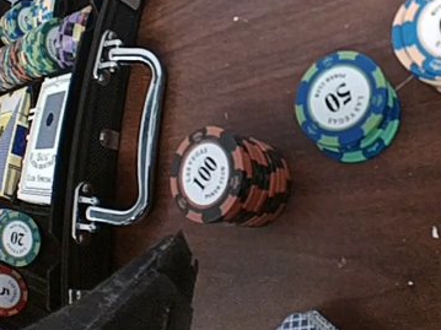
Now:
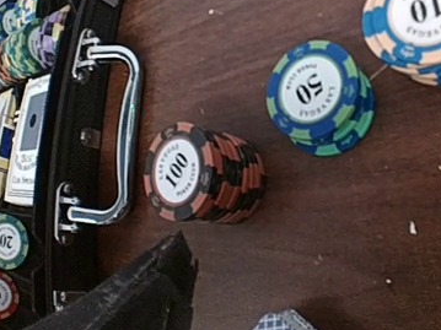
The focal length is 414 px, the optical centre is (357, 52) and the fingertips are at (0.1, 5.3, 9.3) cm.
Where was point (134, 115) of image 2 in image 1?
[156, 118]
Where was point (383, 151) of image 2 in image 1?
[408, 159]
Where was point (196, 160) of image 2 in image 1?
[226, 163]
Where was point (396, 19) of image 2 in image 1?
[425, 33]
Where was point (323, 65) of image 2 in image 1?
[352, 75]
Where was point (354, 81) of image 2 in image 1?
[382, 91]
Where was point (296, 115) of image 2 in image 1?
[325, 123]
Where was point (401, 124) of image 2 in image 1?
[425, 133]
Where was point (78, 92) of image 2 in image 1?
[98, 93]
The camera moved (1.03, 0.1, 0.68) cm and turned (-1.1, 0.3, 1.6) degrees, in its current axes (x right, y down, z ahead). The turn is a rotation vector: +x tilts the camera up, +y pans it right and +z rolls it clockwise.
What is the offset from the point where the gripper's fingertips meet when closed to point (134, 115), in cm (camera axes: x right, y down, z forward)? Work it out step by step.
In image 1: (156, 118)
Lens distortion: too large to triangulate
Depth by eye ≈ 20.2 cm
Right of the camera ≈ -12.2 cm
Down from the camera ≈ 3.5 cm
Offset = (right, down, depth) - fingertips = (-12.2, 3.5, 20.2) - (0.1, 5.3, 9.3) = (-12.3, -1.8, 10.9) cm
Between the fingers? no
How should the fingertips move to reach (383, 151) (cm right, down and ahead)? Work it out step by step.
In image 1: (408, 159)
Lens distortion: small
Corrected for the turn = (408, 159) rotated by (1.1, -0.3, -1.6) degrees = (408, 149)
Parallax in x = 408 - 383 = 25 px
Pixels from centre = 408 - 357 = 51 px
Depth = (focal length × move right - pixels from centre × move ahead) / parallax = (414 × 1.03 - 51 × 0.68) / 25 = (426.42 - 34.68) / 25 = 391.74 / 25 = 15.7 cm
Right of the camera = (x - centre x) × depth / focal length = (383 - 357) × 15.7 / 414 = 1.0 cm
Down from the camera = (y - centre y) × depth / focal length = (151 - 52) × 15.7 / 414 = 3.8 cm
Offset = (right, down, depth) - fingertips = (1.0, 3.8, 15.7) - (0.1, 5.3, 9.3) = (0.9, -1.5, 6.4) cm
Between the fingers? no
